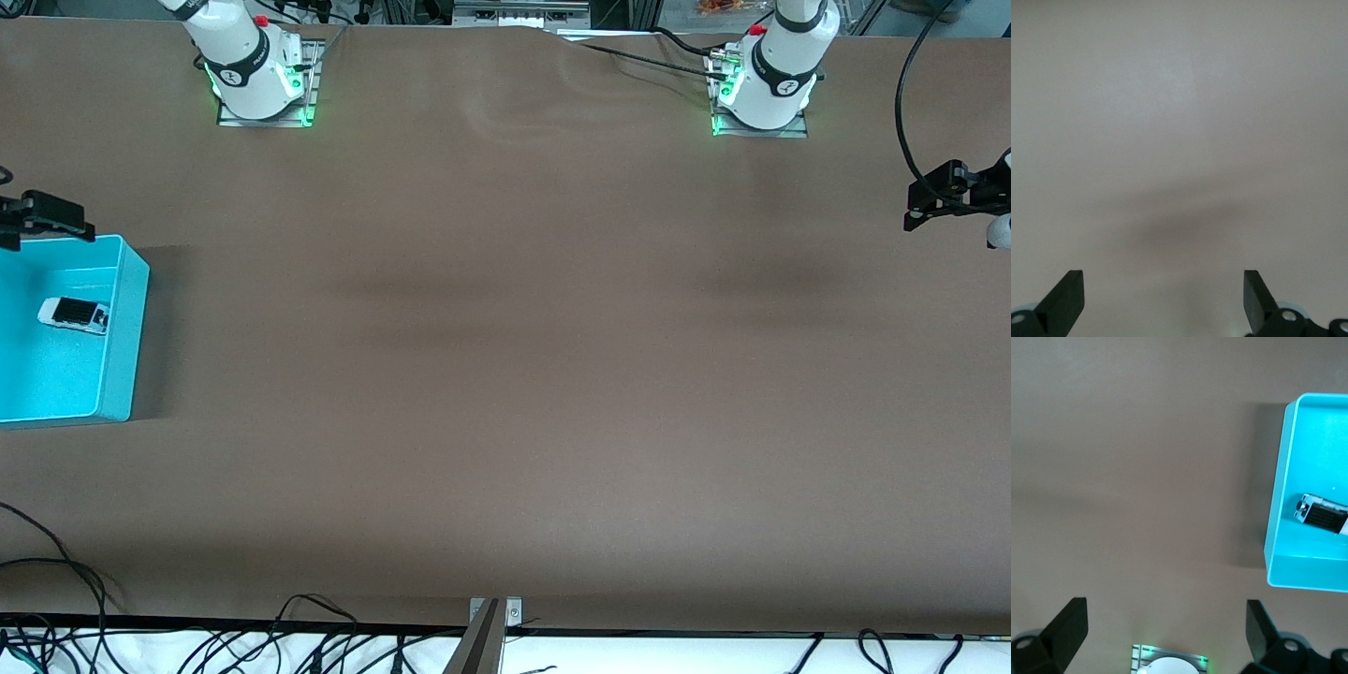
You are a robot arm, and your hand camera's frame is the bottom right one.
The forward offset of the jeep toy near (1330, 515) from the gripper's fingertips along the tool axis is 28 centimetres.
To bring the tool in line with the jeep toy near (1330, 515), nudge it right.
